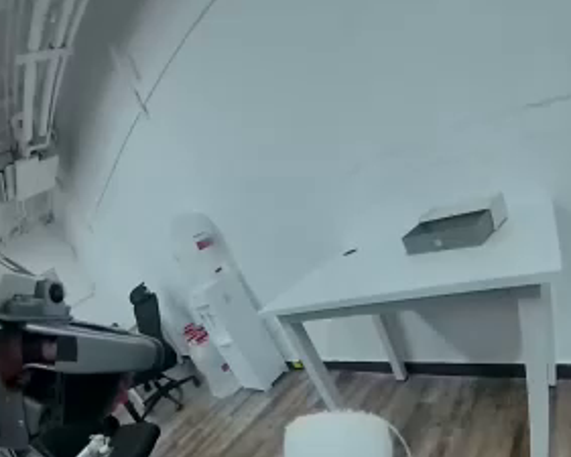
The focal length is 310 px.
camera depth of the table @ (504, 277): 0.480 meters
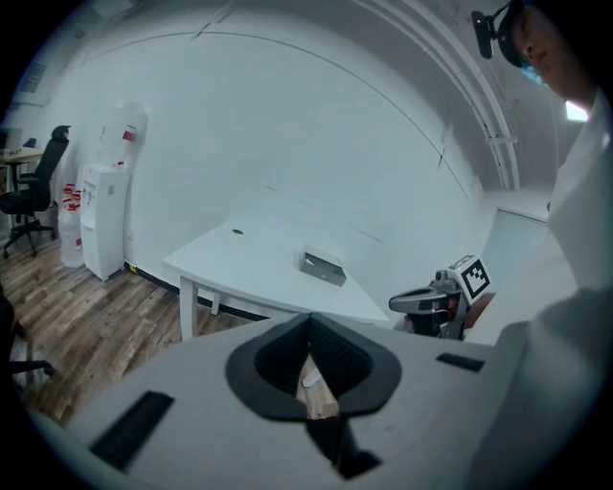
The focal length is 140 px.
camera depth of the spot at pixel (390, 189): 1.004 meters
